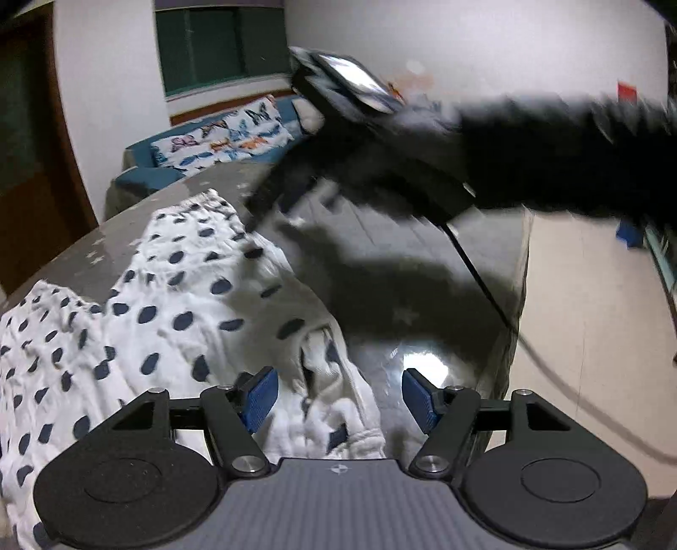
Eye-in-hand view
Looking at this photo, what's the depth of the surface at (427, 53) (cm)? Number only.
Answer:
221.1
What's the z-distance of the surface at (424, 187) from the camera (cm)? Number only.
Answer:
22.4
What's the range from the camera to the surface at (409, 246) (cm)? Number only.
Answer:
29.0
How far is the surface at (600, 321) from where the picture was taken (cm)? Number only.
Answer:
105.2
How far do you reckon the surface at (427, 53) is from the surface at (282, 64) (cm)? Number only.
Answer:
177.1
